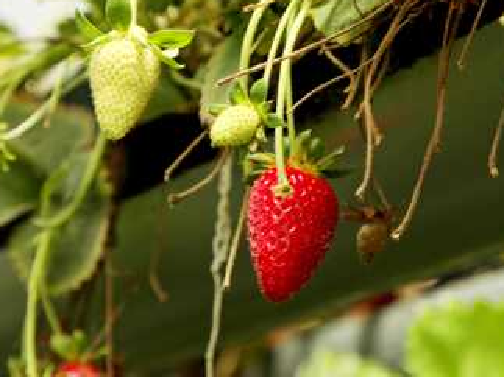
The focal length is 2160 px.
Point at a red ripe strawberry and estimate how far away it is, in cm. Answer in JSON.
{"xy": [289, 229], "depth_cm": 55.1}
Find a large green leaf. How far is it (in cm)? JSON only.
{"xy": [69, 236], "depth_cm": 72.8}
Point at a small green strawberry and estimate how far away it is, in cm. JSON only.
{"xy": [127, 64], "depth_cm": 56.0}
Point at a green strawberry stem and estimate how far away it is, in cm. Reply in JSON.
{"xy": [286, 81], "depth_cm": 56.2}
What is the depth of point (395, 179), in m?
0.673
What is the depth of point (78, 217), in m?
0.731
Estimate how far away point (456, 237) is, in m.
0.704
